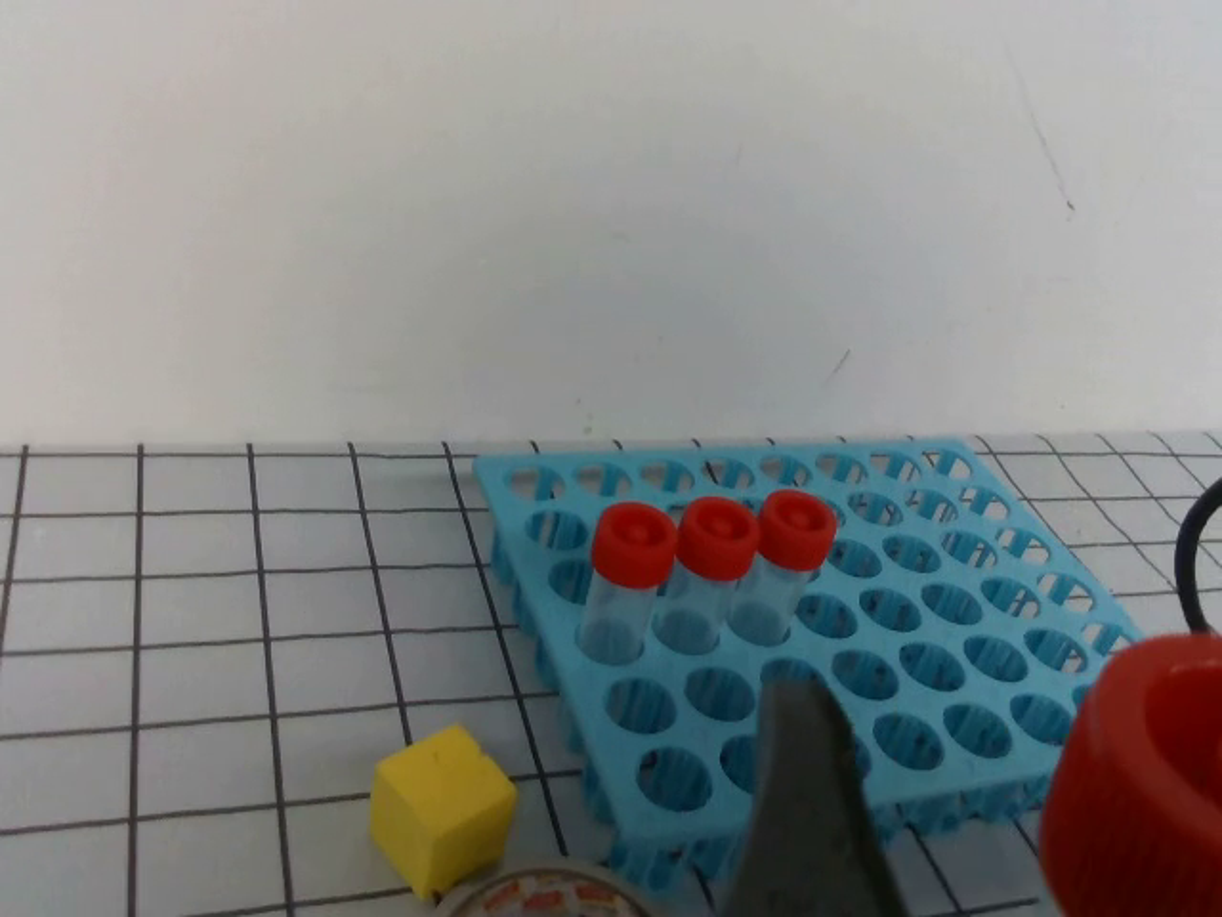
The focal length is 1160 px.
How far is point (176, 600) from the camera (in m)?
0.508
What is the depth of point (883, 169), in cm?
59.7
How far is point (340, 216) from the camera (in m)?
0.538
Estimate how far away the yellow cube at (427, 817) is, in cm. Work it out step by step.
True size ≈ 5.1 cm
Opposite edges: (380, 846), (501, 773)
Size in the image = √((501 - 380)² + (846 - 773)²) = 141 px
Depth = focal length · true size / size in the image = 1160 · 5.1 / 141 = 42.0 cm
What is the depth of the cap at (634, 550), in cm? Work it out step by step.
True size ≈ 3.3 cm
Opposite edges: (634, 503), (634, 587)
Size in the image = 587 - 503 = 84 px
Depth = focal length · true size / size in the image = 1160 · 3.3 / 84 = 45.6 cm
